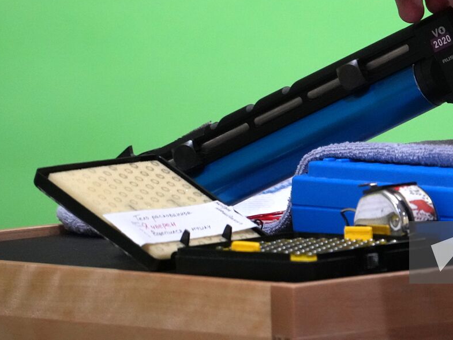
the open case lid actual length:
12.1 centimetres
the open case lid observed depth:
67.8 centimetres
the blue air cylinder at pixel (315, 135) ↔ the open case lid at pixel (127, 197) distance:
17.8 centimetres
